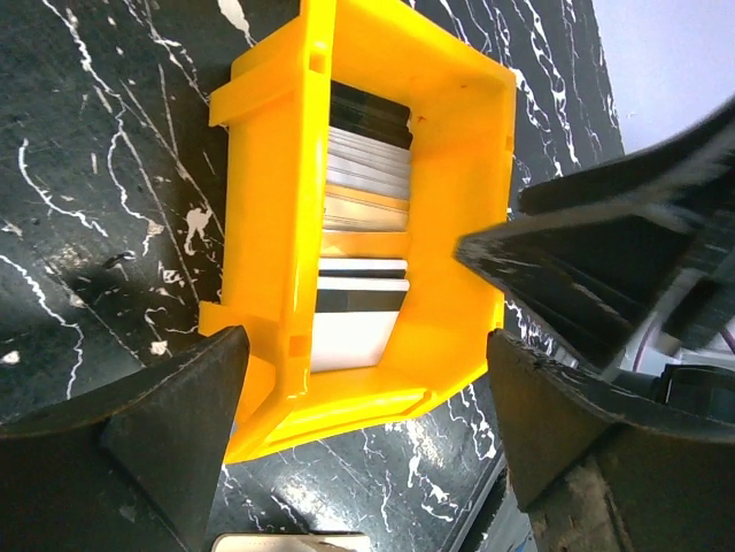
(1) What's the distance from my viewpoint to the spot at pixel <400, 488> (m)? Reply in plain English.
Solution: The camera sees the spot at pixel <400, 488> at a depth of 0.291 metres.
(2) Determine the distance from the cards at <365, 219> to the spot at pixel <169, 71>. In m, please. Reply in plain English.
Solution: Going straight from the cards at <365, 219> to the spot at pixel <169, 71> covers 0.106 metres.
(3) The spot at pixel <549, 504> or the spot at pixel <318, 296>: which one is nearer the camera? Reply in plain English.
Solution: Weighing the spot at pixel <549, 504> against the spot at pixel <318, 296> for camera distance, the nearer is the spot at pixel <549, 504>.
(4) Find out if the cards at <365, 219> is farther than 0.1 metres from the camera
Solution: Yes.
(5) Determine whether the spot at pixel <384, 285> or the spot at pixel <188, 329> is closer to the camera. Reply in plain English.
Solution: In the comparison between the spot at pixel <384, 285> and the spot at pixel <188, 329>, the closer to the camera is the spot at pixel <188, 329>.
